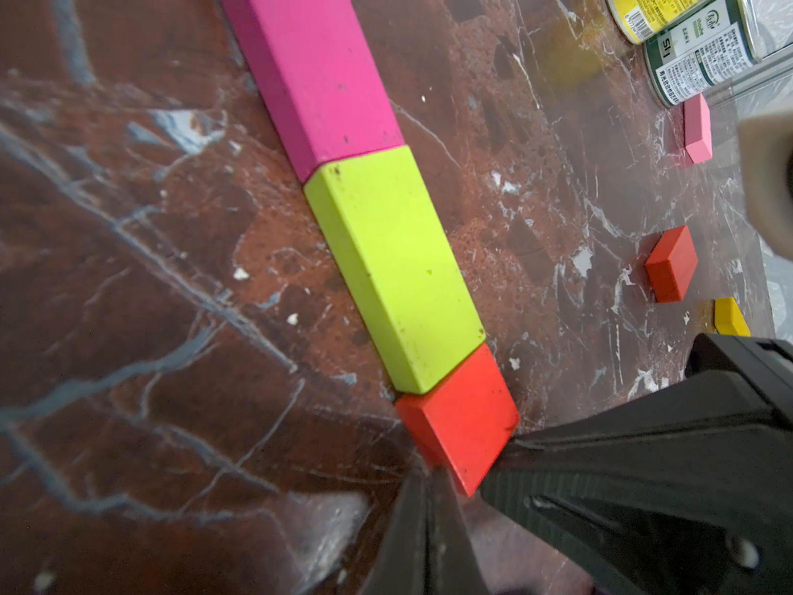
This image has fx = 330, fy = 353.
**Could you work out the full three-part move from my fingertips to the magenta block seen at x=303, y=44?**
left 1.2 in, then up 4.0 in, then forward 1.4 in

**How much should the hand move in the plane normal to the approach direction to point right at the red block seen at x=461, y=420?**
right 0.4 in, then up 0.6 in

**Which of the yellow block seen at x=729, y=319 and the lime green block seen at x=368, y=199 has the smaller distance to the fingertips?**
the lime green block

